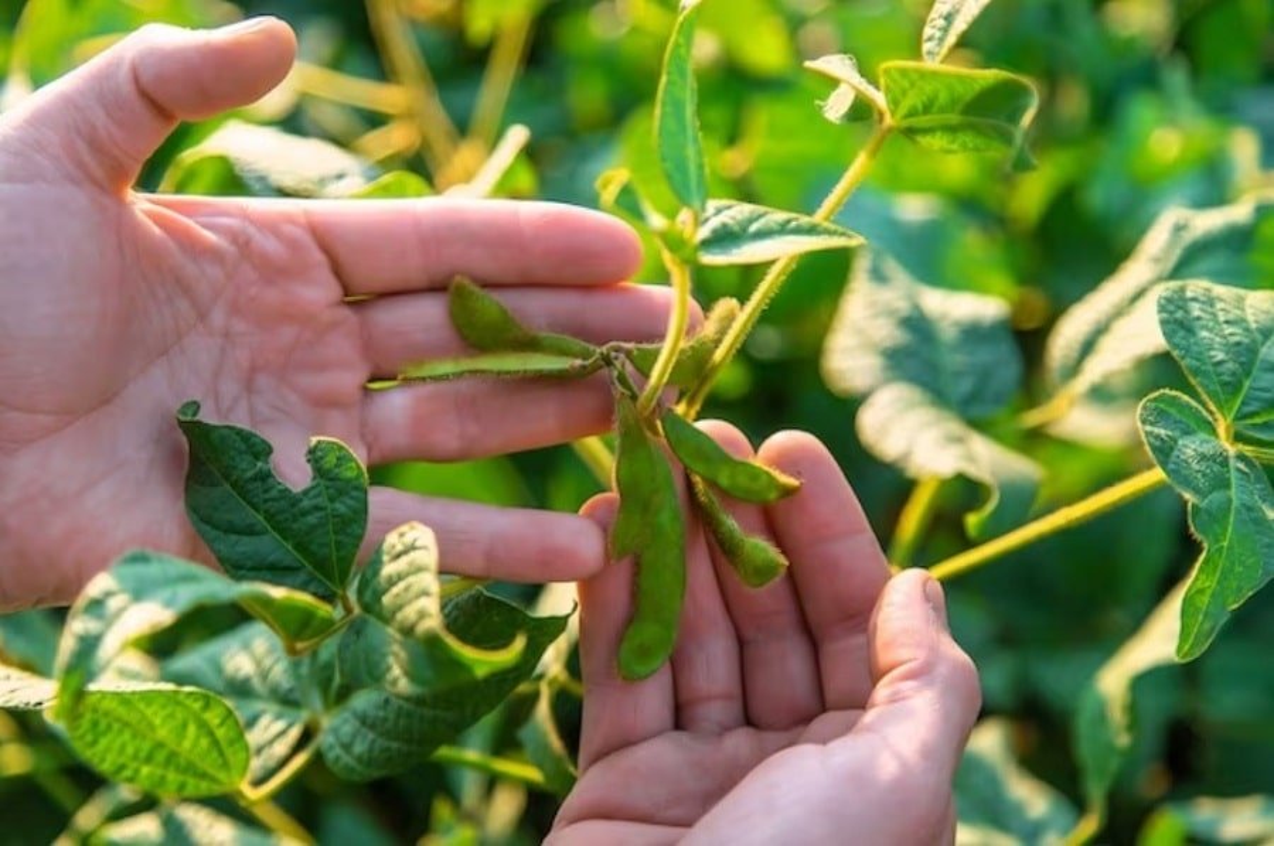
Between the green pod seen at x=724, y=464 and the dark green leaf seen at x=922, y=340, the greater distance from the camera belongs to the dark green leaf.
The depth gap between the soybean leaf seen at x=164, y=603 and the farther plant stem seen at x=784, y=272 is 12.1 cm.
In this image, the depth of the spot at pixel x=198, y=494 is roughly 60.6 cm.
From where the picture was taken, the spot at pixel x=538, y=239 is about 69.1 cm away.
